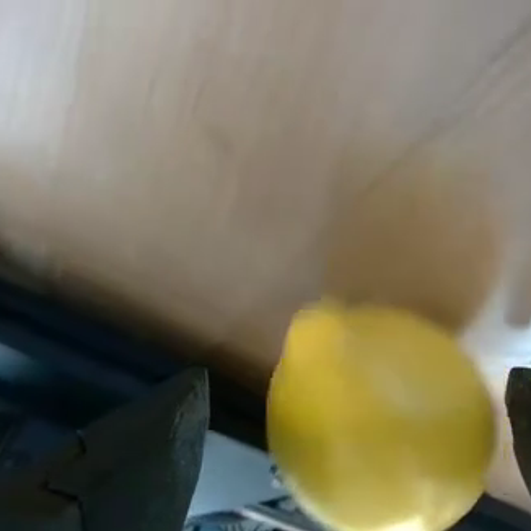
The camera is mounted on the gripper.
Operator: The gripper needs to line up with the yellow lemon at column 381, row 425; what side-to-side move does that take?
Robot: 0.004 metres to the right
Operator: What's the distance from my viewpoint to the yellow lemon at column 381, row 425?
Robot: 0.093 metres
